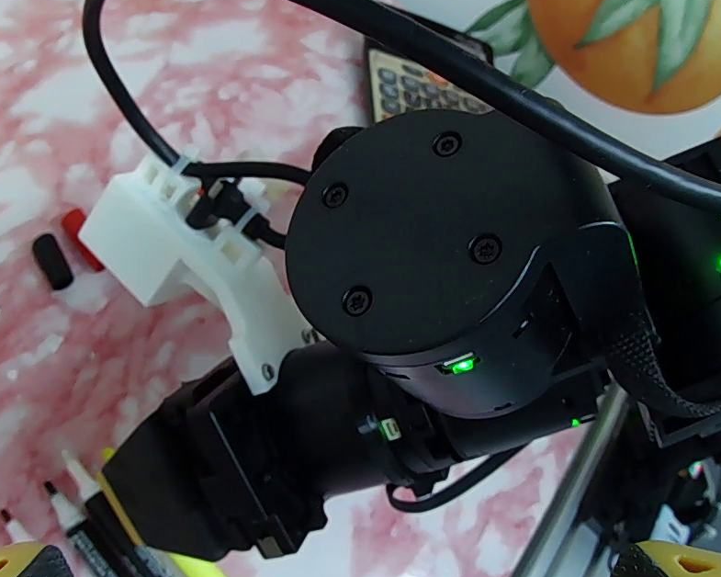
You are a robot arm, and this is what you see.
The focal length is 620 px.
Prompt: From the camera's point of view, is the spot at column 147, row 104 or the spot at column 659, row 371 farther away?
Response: the spot at column 147, row 104

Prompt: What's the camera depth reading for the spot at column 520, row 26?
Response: 644 millimetres

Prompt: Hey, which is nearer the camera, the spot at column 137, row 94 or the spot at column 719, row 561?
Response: the spot at column 719, row 561

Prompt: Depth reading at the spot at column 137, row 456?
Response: 206 millimetres

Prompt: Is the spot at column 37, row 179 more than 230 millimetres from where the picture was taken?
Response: yep

